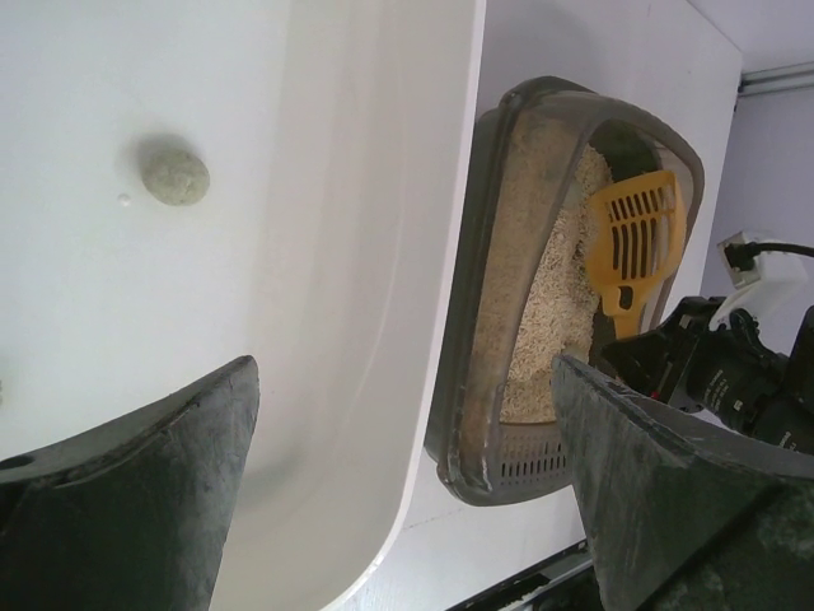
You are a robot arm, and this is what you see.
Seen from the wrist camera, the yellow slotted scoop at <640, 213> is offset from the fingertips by 22.6cm to the right.
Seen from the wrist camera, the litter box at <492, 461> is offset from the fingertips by 6.6cm to the right.
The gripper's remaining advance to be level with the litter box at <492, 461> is 7.0cm.
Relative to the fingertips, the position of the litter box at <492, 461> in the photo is lower.
